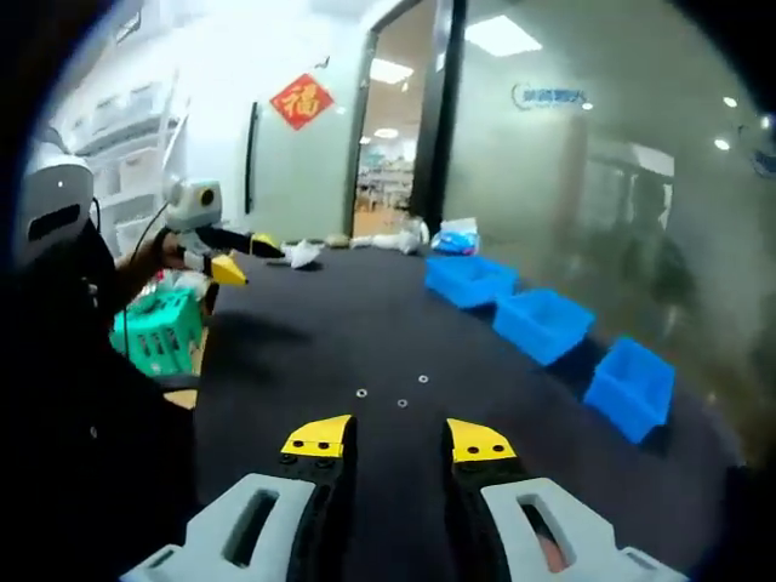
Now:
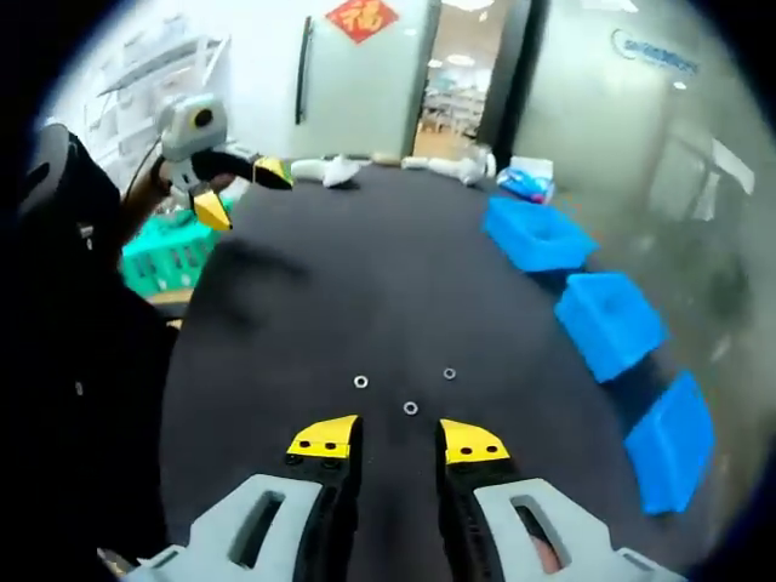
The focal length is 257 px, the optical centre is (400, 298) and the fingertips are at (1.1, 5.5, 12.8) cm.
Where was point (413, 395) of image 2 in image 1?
[401, 396]
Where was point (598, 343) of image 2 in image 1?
[536, 341]
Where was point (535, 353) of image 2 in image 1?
[484, 358]
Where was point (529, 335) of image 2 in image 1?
[476, 348]
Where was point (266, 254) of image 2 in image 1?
[263, 320]
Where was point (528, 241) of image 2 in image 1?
[463, 285]
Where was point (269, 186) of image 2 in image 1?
[266, 256]
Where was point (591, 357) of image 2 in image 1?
[532, 351]
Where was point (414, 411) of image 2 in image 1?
[404, 406]
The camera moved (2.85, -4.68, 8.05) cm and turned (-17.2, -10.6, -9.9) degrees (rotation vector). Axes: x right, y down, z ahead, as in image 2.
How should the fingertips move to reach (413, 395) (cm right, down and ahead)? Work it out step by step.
In image 1: (401, 396)
Lens distortion: small
With the camera's turn undone = (401, 396) rotated by (17.2, 10.6, 9.9) degrees = (438, 318)
Shift in y = 318 - 395 = -77 px
Pixels from centre = 318 - 298 = 20 px
Depth = (focal length × move down - pixels from centre × move ahead) / shift = (257 × (-4.68) - 20 × 8.05) / (-77) = (-1202.76 - 161) / (-77) = -1363.76 / (-77) = 17.7 cm
Right of the camera ≈ 1.0 cm
Down from the camera ≈ 7.0 cm
From the fingertips = (right, down, depth) - fingertips = (1.0, 7.0, 17.7) - (1.1, 5.5, 12.8) = (-0.1, 1.5, 4.9) cm
Between the fingers? no
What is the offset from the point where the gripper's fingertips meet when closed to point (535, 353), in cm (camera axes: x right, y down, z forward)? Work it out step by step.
In image 1: (484, 358)
Lens distortion: significant, but it mostly cancels in the depth
With the camera's turn undone = (484, 358) rotated by (17.2, 10.6, 9.9) degrees = (531, 300)
Shift in y = 300 - 353 = -53 px
Pixels from centre = 300 - 298 = 2 px
Depth = (focal length × move down - pixels from centre × move ahead) / shift = (257 × (-4.68) - 2 × 8.05) / (-53) = (-1202.76 - 16.1) / (-53) = -1218.86 / (-53) = 23.0 cm
Right of the camera ≈ 13.6 cm
Down from the camera ≈ 5.5 cm
From the fingertips = (right, down, depth) - fingertips = (13.6, 5.5, 23.0) - (1.1, 5.5, 12.8) = (12.5, 0.0, 10.2) cm
Between the fingers? no
